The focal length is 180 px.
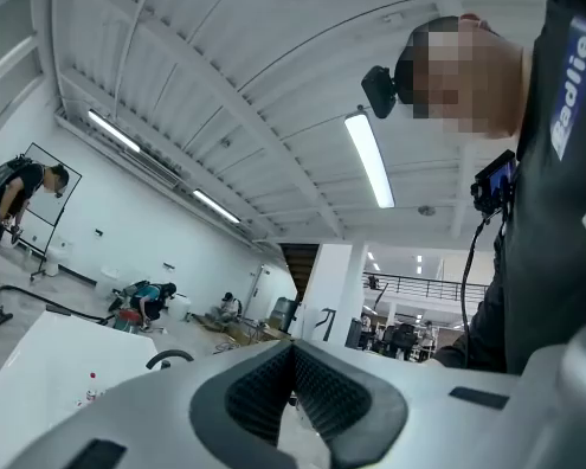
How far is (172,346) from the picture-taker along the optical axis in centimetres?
211.0

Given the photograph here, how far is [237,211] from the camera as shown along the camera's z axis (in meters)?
4.28

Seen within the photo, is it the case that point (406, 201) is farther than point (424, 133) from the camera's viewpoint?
Yes

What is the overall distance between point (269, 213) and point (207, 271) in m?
2.67

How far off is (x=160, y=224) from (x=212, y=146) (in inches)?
103.65

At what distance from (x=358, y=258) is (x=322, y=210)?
111.5 centimetres

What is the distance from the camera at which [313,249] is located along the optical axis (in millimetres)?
4496

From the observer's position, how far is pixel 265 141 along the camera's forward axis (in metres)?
2.03

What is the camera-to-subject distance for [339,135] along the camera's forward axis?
1892mm

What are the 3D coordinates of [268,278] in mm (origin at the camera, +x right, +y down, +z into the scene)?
(-795, 1411, 5527)

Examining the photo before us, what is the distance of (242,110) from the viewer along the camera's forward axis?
175.5 cm

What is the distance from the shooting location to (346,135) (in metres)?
1.86

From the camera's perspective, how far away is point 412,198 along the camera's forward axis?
7.477ft

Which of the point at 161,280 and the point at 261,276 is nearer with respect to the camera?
the point at 161,280

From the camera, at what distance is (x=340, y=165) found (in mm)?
2281

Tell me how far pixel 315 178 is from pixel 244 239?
10.659 feet

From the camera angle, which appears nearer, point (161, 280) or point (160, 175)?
point (160, 175)

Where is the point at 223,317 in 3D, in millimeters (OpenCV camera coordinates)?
(-1895, 2229, 4305)

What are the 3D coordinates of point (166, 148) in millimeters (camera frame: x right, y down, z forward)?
(-2222, -1576, 2666)

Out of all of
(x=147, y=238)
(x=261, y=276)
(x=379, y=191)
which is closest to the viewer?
(x=379, y=191)

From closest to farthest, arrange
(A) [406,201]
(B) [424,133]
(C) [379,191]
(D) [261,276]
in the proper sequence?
(B) [424,133] < (C) [379,191] < (A) [406,201] < (D) [261,276]

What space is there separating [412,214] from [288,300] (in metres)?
3.73

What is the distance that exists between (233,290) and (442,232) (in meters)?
5.63
